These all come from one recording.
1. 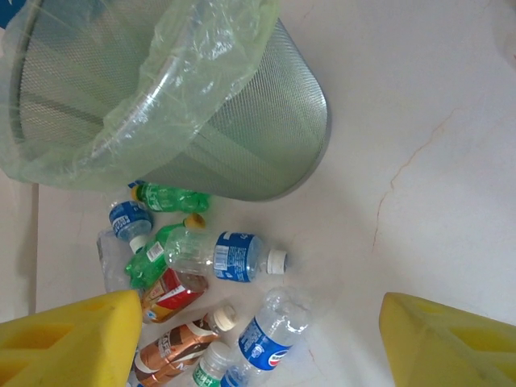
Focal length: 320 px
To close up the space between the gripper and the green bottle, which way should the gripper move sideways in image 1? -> Left.
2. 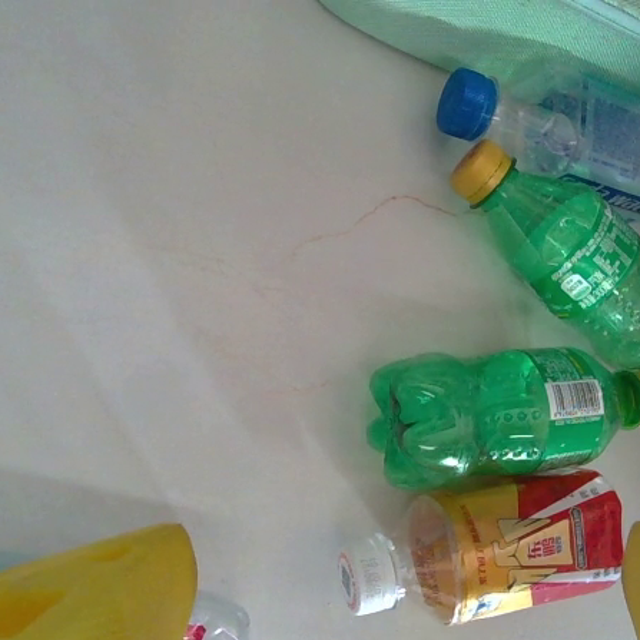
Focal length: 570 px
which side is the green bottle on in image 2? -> Right.
